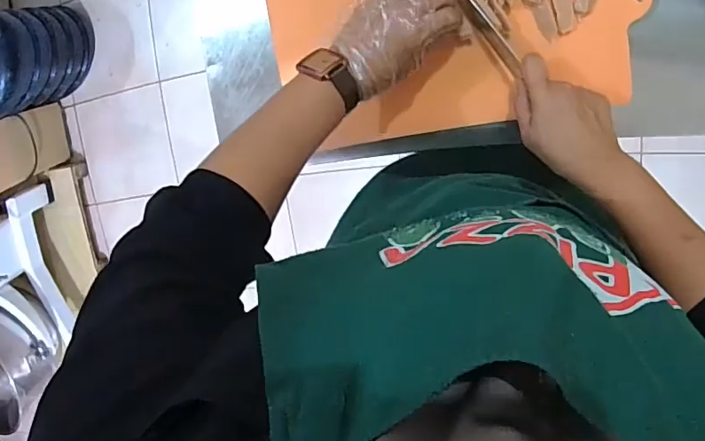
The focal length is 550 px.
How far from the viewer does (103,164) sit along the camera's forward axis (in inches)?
56.82

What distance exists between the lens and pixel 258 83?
0.545 metres

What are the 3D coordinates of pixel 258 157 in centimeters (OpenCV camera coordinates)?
(-6.8, -4.6, 39.0)

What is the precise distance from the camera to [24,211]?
1.318 m

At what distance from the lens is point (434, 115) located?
1.730 ft

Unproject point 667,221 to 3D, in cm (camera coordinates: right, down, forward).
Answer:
(24.0, -0.5, 36.8)

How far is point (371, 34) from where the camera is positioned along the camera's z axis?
431 millimetres

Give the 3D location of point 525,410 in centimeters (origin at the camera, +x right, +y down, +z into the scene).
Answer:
(5.9, 6.5, 17.3)

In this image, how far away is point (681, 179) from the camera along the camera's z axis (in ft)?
3.841

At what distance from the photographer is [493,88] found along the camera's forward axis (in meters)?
0.515

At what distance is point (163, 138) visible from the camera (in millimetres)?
1398

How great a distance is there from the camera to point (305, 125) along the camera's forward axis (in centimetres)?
41.0
